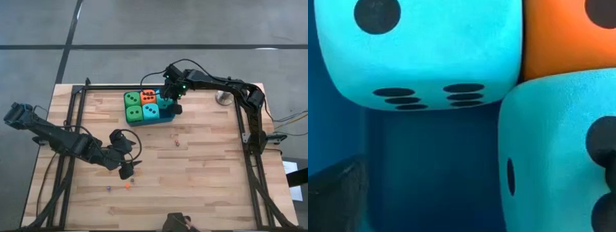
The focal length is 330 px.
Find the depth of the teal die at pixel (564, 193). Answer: Approx. 10.5cm.
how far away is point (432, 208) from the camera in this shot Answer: Approx. 18.4cm.
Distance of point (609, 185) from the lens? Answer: Approx. 10.6cm.
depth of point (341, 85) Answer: Approx. 12.7cm.
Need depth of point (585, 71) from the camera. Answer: Approx. 11.4cm.
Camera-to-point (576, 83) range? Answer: Approx. 11.1cm.
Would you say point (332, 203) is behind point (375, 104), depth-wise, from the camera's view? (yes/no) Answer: No.
